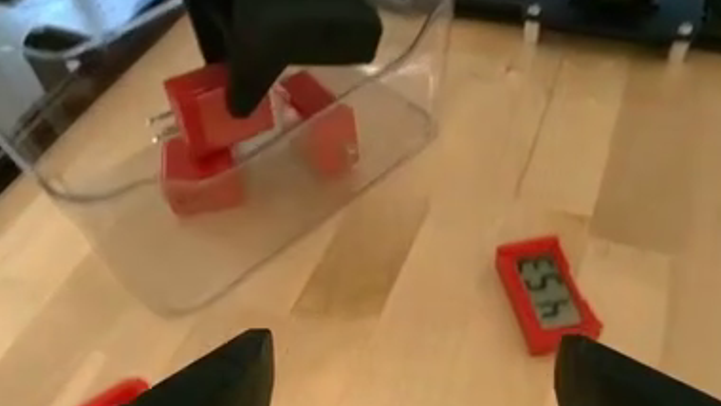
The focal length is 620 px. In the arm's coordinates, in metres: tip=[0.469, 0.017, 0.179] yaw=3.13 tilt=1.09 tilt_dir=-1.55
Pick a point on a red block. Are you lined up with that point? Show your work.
Red block: at (211, 129)
Spot straight below the gripper: below the image
Offset right in the image ≈ -0.103 m
Offset up in the image ≈ 0.238 m
Image right, in the arm's axes = (cos(yaw), sin(yaw)) = (cos(3.13), sin(3.13)) = (-1.000, 0.012)
Image up, in the arm's axes = (-sin(yaw), cos(yaw)) = (-0.012, -1.000)
Move = offset right × image right + offset up × image up = -0.103 × (-1.000, 0.012) + 0.238 × (-0.012, -1.000) = (0.100, -0.239) m
New position = tip + move = (0.469, 0.017) + (0.100, -0.239) = (0.569, -0.222) m
Length of the move = √(0.100² + (-0.239)²) = 0.259 m
Lined up (within 0.02 m)? 0.259 ≥ 0.02, so no
